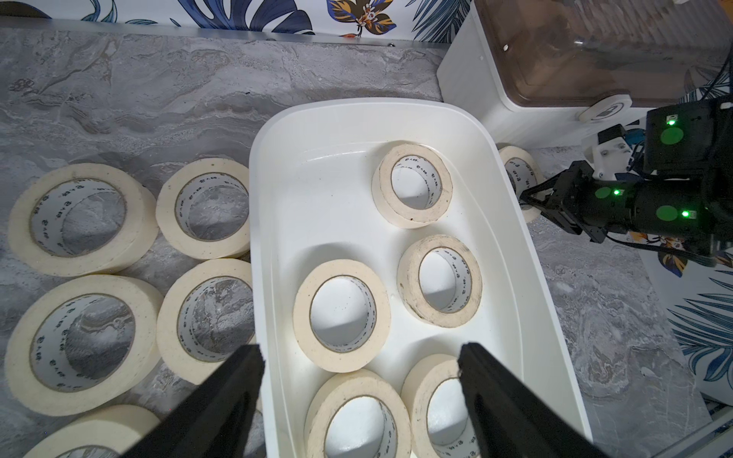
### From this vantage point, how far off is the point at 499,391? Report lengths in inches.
From the viewpoint of this photo, the point at 499,391 is 3 inches away.

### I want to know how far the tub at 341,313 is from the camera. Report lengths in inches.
The camera sees the tub at 341,313 at a depth of 13 inches.

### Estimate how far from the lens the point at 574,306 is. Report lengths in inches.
In this image, the depth of the point at 574,306 is roughly 16 inches.

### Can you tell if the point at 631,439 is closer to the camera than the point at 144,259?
no

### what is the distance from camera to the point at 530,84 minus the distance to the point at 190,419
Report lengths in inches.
The extra depth of the point at 530,84 over the point at 190,419 is 10 inches.

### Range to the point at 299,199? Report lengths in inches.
From where the picture was taken, the point at 299,199 is about 14 inches away.

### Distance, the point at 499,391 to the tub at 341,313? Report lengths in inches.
The straight-line distance between the point at 499,391 and the tub at 341,313 is 11 inches.

